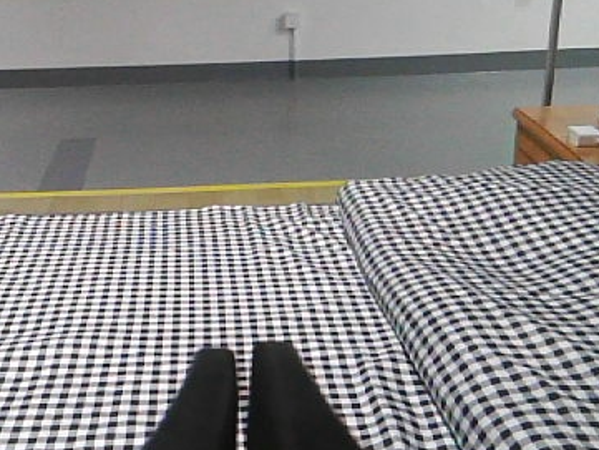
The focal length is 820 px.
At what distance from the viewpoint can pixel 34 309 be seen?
44.76 inches

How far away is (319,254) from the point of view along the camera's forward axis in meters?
1.306

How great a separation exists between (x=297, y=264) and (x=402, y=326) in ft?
0.876

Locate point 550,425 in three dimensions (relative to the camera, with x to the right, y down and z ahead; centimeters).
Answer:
(22.9, 18.4, 78.6)

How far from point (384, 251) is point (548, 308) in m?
0.263

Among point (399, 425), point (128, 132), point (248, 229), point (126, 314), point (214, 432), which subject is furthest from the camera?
point (128, 132)

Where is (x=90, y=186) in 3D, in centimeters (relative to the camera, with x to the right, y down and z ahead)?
(-81.8, -14.8, 317.5)

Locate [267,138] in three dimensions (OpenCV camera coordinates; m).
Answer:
(-0.145, -0.398, 3.789)

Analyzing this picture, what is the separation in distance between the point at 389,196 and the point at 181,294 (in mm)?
405

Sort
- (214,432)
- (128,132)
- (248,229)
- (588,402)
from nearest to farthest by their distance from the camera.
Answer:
(214,432)
(588,402)
(248,229)
(128,132)

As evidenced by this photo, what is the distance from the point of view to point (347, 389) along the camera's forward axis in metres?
0.964

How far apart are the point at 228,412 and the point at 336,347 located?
3.157ft

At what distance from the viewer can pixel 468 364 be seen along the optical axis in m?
0.903

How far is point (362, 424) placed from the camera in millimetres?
900

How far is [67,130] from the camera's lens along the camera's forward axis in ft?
12.852

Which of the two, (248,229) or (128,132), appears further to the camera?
(128,132)

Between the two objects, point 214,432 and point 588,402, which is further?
point 588,402

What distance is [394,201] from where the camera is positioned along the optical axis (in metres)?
1.365

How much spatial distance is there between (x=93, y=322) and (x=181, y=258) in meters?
0.229

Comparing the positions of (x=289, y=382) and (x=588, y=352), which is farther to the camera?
(x=588, y=352)

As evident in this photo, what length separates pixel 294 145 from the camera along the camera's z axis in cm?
367.8

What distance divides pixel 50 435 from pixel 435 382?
42.2cm

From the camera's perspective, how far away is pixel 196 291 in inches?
46.98
